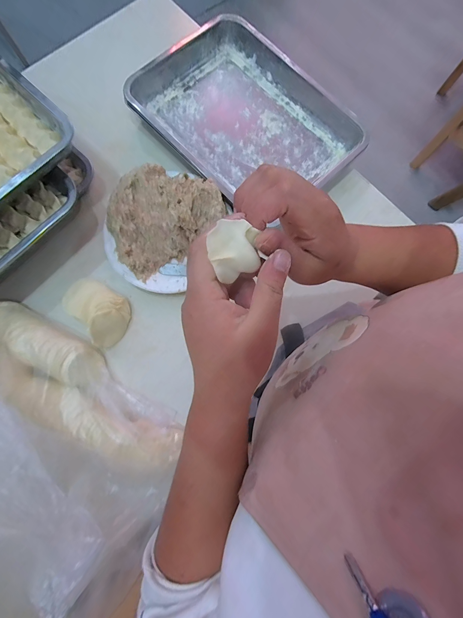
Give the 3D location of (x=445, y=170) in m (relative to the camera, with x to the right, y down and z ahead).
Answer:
(1.036, -0.670, 1.311)

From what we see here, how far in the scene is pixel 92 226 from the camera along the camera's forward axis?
503mm

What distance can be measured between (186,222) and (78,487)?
0.404 metres

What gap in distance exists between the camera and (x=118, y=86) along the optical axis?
55.7 cm

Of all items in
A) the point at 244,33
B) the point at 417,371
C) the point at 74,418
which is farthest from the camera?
the point at 244,33

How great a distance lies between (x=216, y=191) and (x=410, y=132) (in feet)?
4.991

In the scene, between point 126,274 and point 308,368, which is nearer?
point 308,368

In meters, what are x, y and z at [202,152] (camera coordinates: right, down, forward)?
(-0.056, -0.302, 0.523)

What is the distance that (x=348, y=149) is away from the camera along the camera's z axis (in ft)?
1.732

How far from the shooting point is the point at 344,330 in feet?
0.824

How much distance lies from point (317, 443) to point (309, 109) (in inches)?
23.63

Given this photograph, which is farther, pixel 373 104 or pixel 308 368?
pixel 373 104

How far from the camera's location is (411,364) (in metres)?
0.172

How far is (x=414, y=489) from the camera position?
139 mm

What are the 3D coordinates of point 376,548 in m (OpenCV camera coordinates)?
(0.072, 0.119, 0.135)

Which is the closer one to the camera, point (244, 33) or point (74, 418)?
point (74, 418)

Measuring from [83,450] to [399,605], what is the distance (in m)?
0.396

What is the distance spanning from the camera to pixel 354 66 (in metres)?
1.464

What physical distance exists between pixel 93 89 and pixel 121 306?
460mm

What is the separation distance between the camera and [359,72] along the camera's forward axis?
4.793 ft

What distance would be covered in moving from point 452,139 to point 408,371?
60.66 inches

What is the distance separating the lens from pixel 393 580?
4.94 inches

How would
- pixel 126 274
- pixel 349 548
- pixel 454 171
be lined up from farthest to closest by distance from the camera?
pixel 454 171
pixel 126 274
pixel 349 548
